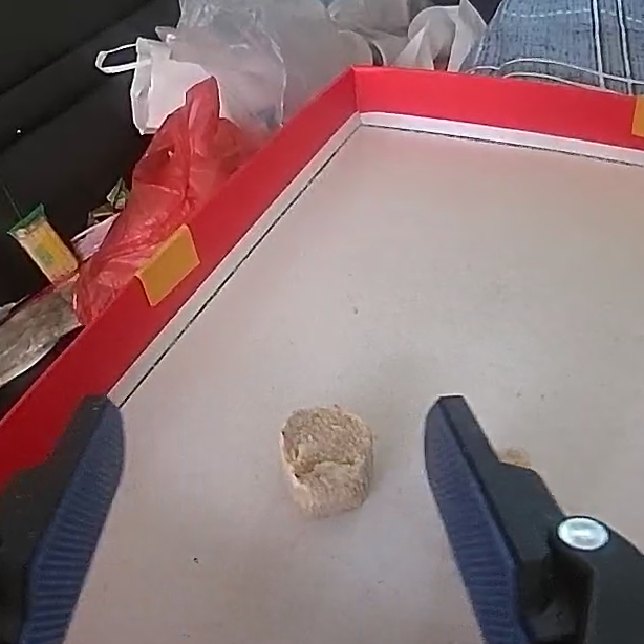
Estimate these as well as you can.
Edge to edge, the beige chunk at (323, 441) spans 2.0 cm.
